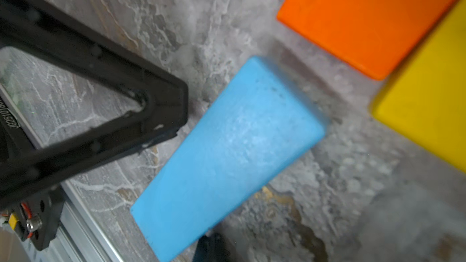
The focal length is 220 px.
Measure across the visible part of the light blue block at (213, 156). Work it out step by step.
Physical size ≈ 2.7 cm
Edge pixels: (192, 131), (248, 196)
Size in pixels = √((248 − 192)² + (196 − 131)²) = 86 px
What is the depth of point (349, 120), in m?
0.06
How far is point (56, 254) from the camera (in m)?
0.18
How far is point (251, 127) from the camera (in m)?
0.06
